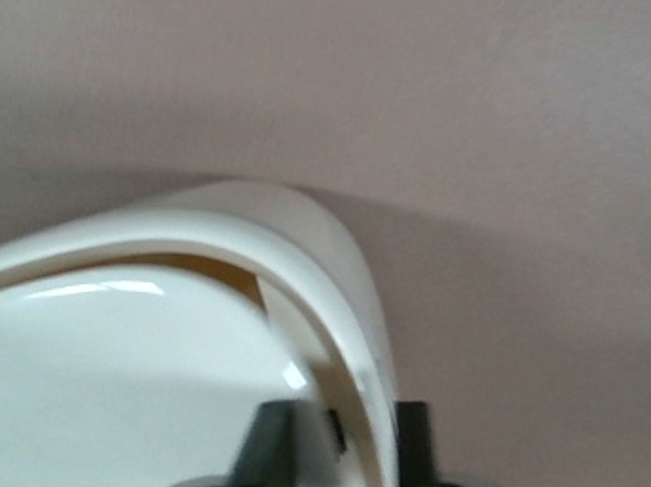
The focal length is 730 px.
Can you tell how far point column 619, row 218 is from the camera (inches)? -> 12
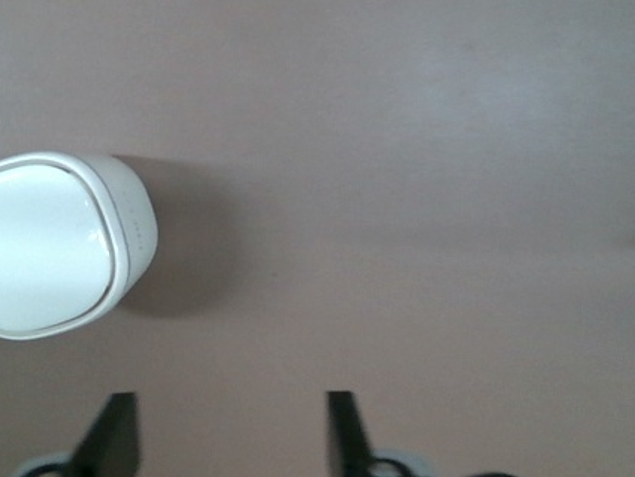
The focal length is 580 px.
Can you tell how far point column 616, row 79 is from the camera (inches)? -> 20
